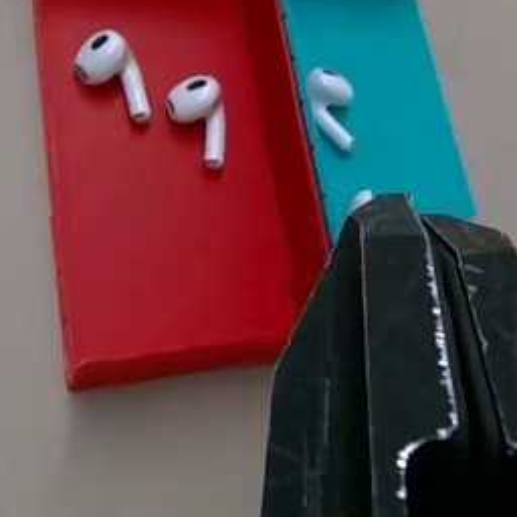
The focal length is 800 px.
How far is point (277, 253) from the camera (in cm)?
25.5
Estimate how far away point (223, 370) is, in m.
0.235
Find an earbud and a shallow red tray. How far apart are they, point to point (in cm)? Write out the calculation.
Earbud: pixel (104, 57), depth ≈ 24.9 cm
Shallow red tray: pixel (190, 265), depth ≈ 24.3 cm
Gap in the image plane ≈ 7.0 cm
Depth gap = 24.9 − 24.3 = 0.6 cm
Total distance = √(gap in the image plane² + depth gap²) = √(7.0² + 0.6²) = 7.0 cm
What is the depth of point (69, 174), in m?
0.241
